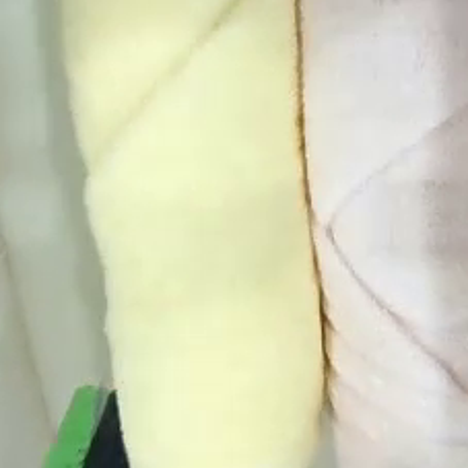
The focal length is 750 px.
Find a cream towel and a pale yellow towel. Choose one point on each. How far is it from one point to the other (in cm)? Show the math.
Cream towel: at (423, 244), depth ≈ 22.6 cm
Pale yellow towel: at (194, 264), depth ≈ 22.9 cm
Offset across the image ≈ 7.1 cm
Depth offset = 22.9 − 22.6 = 0.3 cm
Straight-line distance = √(offset across the image² + depth offset²) = √(7.1² + 0.3²) = 7.1 cm
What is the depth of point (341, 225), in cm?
23.1
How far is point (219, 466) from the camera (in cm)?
24.4
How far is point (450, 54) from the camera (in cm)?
20.5
